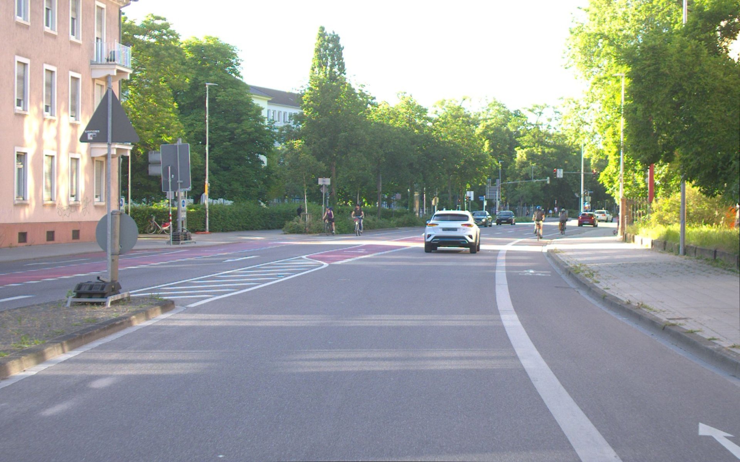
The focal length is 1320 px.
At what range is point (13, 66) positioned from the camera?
158 feet

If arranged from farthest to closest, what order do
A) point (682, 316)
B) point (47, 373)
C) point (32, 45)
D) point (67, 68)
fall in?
1. point (67, 68)
2. point (32, 45)
3. point (682, 316)
4. point (47, 373)

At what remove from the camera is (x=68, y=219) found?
5353 centimetres

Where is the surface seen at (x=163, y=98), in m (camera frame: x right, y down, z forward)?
(-11.44, -7.17, 74.25)

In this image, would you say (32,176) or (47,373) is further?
(32,176)

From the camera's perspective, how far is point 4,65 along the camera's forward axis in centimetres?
4765

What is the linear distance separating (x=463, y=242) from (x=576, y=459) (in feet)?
121

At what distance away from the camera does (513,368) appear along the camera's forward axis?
13.0m

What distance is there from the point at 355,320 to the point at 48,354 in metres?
6.58

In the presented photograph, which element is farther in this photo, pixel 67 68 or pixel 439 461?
pixel 67 68

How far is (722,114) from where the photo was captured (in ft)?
92.0

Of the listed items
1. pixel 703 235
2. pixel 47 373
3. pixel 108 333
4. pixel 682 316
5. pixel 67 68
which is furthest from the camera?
pixel 67 68

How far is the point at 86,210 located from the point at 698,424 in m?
47.8

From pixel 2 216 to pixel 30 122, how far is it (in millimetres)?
4314

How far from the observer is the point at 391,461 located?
314 inches

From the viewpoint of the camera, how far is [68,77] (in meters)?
53.4

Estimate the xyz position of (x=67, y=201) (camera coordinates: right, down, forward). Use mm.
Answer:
(-12142, -1007, 53467)

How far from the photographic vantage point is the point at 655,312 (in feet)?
64.3

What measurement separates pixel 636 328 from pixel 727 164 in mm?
15737

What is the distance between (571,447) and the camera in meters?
8.69

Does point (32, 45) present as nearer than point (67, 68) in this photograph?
Yes

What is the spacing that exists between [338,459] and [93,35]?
5042cm

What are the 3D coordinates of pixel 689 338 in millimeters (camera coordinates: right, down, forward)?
(3869, 1343, 15879)
